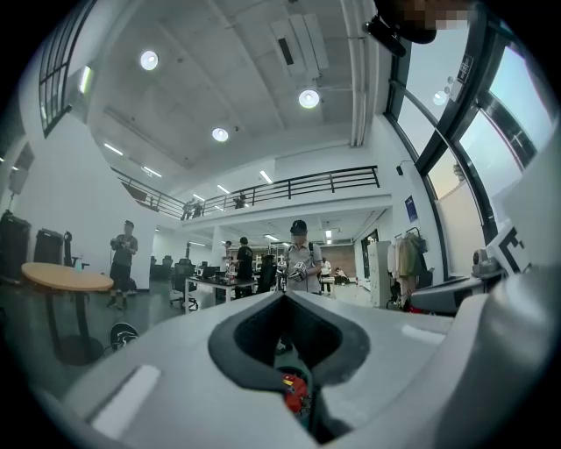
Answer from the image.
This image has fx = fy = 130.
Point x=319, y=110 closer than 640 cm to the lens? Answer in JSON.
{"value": true}

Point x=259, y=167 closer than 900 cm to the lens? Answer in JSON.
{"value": true}

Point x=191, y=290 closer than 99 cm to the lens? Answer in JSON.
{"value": false}

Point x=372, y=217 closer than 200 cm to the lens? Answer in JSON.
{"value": false}

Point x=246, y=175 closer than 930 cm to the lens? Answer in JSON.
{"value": true}

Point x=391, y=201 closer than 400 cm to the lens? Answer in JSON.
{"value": true}

